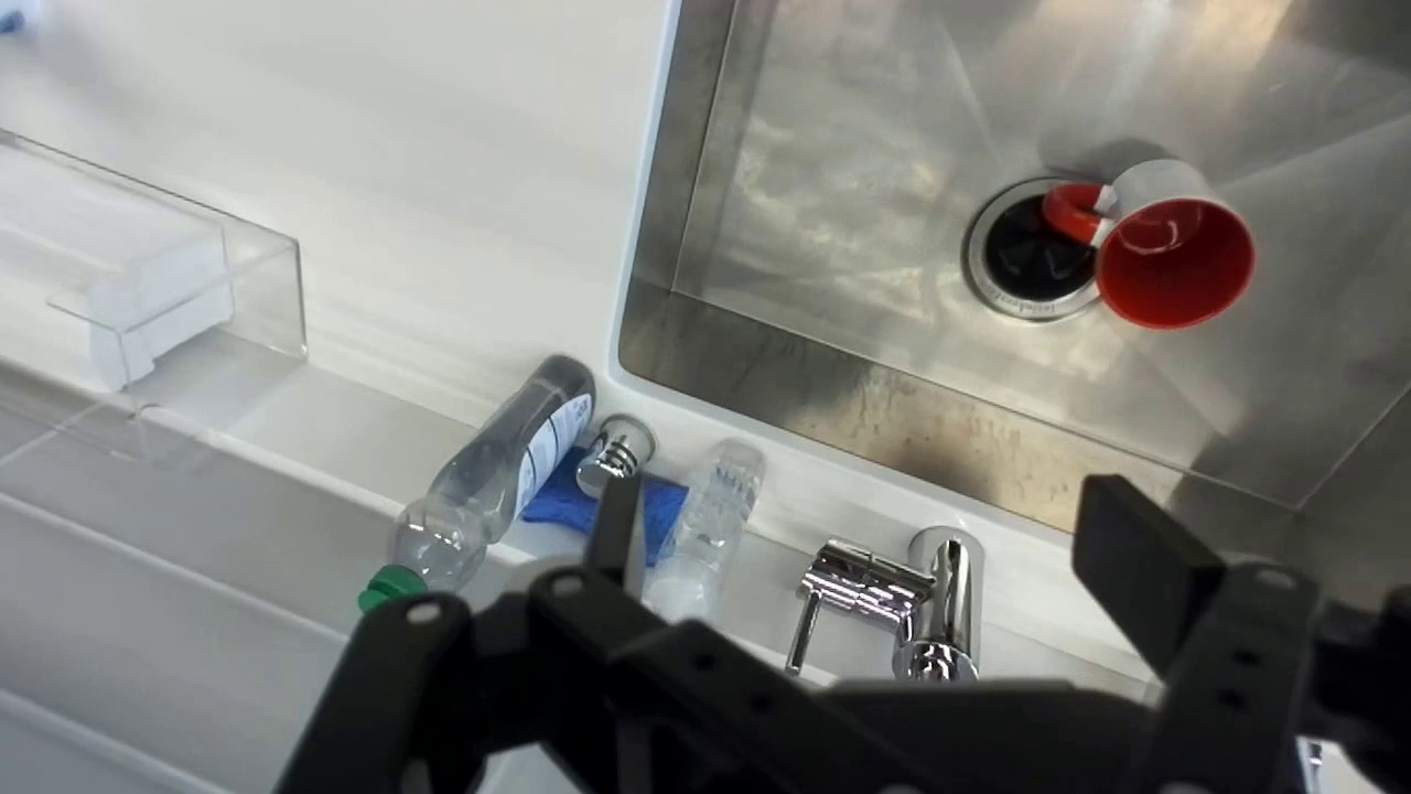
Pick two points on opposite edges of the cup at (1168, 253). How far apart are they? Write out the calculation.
Physical size ≈ 11.0 cm
Opposite edges: (1115, 178), (1212, 317)
Size in pixels = sqrt((1212 - 1115)^2 + (317 - 178)^2) = 169 px
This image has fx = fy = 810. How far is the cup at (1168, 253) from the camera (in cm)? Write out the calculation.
Depth = focal length * physical size / size in pixels = 810 * 11.0 / 169 = 52.7 cm
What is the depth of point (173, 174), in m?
0.617
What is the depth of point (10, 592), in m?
0.473
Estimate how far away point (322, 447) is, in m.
0.599
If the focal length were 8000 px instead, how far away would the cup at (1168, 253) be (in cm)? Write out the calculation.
Depth = focal length * physical size / size in pixels = 8000 * 11.0 / 169 = 520.7 cm
